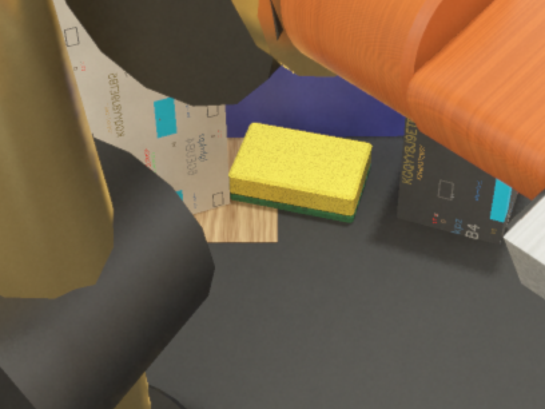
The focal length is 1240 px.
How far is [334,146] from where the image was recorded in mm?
855

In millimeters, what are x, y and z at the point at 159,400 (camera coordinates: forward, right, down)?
(696, -63, 110)

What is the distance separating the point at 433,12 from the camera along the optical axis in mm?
395

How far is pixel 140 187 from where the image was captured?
54.5cm

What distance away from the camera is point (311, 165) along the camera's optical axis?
84.2 centimetres

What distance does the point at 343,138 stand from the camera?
0.898 m

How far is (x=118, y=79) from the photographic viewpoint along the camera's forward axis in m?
0.741

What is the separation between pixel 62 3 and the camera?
27.14 inches

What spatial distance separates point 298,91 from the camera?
2.849 ft

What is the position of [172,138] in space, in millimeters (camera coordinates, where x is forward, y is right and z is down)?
(790, -63, -42)

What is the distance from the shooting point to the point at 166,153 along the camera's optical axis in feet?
2.612
